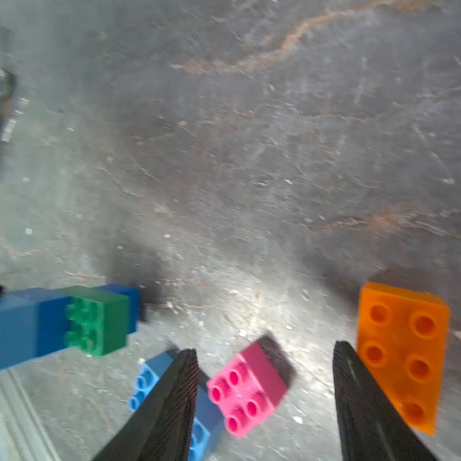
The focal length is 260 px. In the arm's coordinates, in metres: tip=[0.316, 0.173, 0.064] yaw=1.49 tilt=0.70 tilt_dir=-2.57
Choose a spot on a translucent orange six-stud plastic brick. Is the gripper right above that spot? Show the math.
Translucent orange six-stud plastic brick: at (404, 317)
Going straight down, the gripper lands at: (305, 328)
Gap right in the image ≈ 0.048 m
Gap up in the image ≈ 0.016 m
Image right, in the arm's axes = (cos(yaw), sin(yaw)) = (cos(1.49), sin(1.49)) = (0.081, 0.997)
Image up, in the arm's axes = (-sin(yaw), cos(yaw)) = (-0.997, 0.081)
Move = gap right × image right + gap up × image up = 0.048 × (0.081, 0.997) + 0.016 × (-0.997, 0.081) = (-0.012, 0.049) m
New position = tip + move = (0.316, 0.173) + (-0.012, 0.049) = (0.304, 0.222) m
Length of the move = √((-0.012)² + 0.049²) = 0.050 m
Lined up (within 0.02 m)? 0.050 ≥ 0.02, so no
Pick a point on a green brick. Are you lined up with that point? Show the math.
Green brick: at (97, 314)
Going straight down, the gripper lands at: (305, 328)
Gap right in the image ≈ -0.120 m
Gap up in the image ≈ 0.001 m
Image right, in the arm's axes = (cos(yaw), sin(yaw)) = (cos(1.49), sin(1.49)) = (0.081, 0.997)
Image up, in the arm's axes = (-sin(yaw), cos(yaw)) = (-0.997, 0.081)
Move = gap right × image right + gap up × image up = -0.120 × (0.081, 0.997) + 0.001 × (-0.997, 0.081) = (-0.011, -0.120) m
New position = tip + move = (0.316, 0.173) + (-0.011, -0.120) = (0.305, 0.053) m
Length of the move = √((-0.011)² + (-0.120)²) = 0.121 m
Lined up (within 0.02 m)? 0.121 ≥ 0.02, so no
